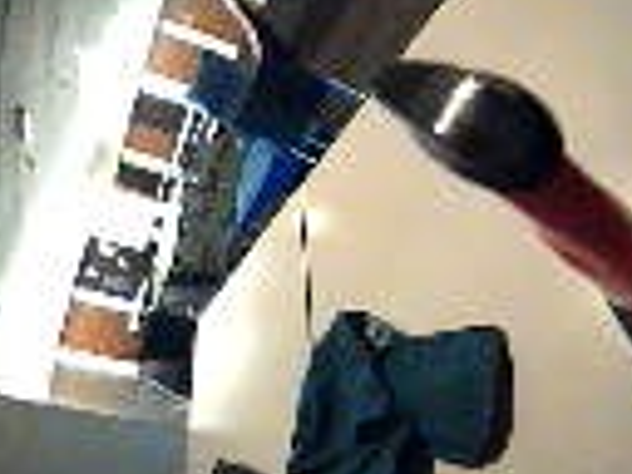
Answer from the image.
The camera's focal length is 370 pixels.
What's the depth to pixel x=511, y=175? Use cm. ~11 cm.
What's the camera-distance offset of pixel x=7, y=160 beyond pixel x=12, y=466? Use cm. ~203 cm.
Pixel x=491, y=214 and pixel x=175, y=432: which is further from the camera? Pixel x=175, y=432.
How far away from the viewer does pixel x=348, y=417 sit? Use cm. ~46 cm.
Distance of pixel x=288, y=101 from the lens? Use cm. ~181 cm.
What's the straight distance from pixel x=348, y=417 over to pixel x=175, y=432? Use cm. ~198 cm.
